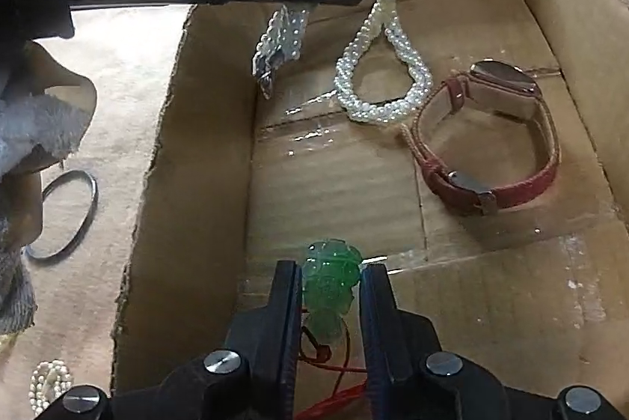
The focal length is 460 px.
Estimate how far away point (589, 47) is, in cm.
15.9
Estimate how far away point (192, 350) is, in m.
0.146
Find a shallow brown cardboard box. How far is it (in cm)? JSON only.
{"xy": [616, 283], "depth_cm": 13.0}
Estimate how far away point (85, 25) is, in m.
0.428
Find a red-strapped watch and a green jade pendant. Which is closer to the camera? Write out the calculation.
Red-strapped watch: at (496, 87), depth ≈ 17.2 cm
Green jade pendant: at (333, 263), depth ≈ 12.3 cm
Comparison: 12.3 < 17.2
Closer to the camera: green jade pendant
